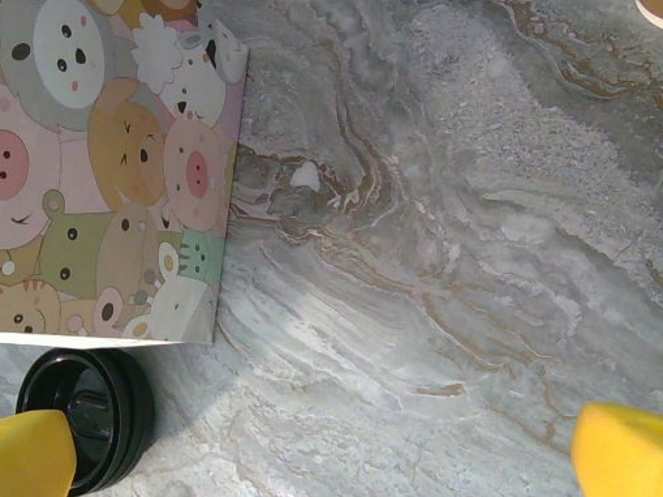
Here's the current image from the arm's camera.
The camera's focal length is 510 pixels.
front-most of the surface at (x=60, y=281), the surface at (x=575, y=136): the surface at (x=60, y=281)
estimated depth of the surface at (x=649, y=136): 244 millimeters
the surface at (x=275, y=205) observed depth: 325 millimeters
sensor-to-surface at (x=483, y=178) distance: 273 millimeters
